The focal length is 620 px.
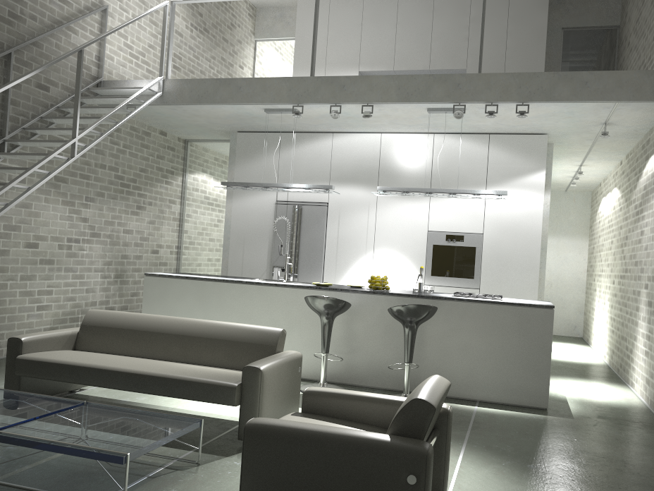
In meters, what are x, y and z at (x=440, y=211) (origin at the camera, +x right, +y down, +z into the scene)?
(1.46, -0.43, 8.04)

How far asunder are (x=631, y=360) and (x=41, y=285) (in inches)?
271

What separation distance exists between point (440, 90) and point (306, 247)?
2940 millimetres

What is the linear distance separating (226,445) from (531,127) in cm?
529

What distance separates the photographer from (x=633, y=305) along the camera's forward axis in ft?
24.3

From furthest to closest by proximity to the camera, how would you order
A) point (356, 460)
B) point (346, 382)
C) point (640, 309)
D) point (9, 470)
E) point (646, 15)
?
point (646, 15), point (640, 309), point (346, 382), point (9, 470), point (356, 460)

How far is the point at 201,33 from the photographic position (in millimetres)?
10194

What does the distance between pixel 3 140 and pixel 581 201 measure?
10.7m

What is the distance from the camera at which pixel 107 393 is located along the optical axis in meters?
5.36

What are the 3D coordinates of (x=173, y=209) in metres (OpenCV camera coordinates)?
(-2.37, -0.55, 9.67)

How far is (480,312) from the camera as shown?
6.00 metres

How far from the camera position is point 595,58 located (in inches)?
408

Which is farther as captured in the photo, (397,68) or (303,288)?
(397,68)

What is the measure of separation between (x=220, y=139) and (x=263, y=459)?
755cm

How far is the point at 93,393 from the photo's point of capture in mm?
5355

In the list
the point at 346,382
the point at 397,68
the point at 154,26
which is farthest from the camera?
the point at 397,68

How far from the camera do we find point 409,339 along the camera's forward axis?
18.6ft

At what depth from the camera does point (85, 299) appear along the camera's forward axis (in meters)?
7.84

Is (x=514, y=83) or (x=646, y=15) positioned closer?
(x=514, y=83)

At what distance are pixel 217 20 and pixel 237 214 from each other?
3872mm

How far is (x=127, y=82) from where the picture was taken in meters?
7.74

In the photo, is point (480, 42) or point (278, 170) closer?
point (480, 42)

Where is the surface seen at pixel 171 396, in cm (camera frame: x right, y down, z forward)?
(-106, 102, 426)
